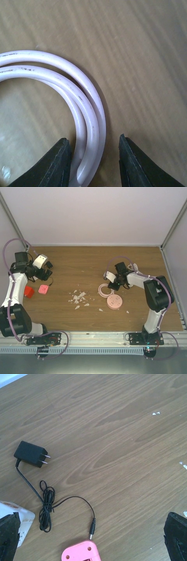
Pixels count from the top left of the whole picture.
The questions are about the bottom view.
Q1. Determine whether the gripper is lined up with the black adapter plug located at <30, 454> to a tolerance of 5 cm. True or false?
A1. False

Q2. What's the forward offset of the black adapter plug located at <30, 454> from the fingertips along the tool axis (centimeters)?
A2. 19.4 cm

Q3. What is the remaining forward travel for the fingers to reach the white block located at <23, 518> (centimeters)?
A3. 10.4 cm

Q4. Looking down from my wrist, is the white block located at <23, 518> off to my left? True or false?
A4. True

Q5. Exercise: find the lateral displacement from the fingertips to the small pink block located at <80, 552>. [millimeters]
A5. 15 mm left

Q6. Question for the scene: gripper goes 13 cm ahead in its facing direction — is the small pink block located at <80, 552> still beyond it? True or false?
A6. False

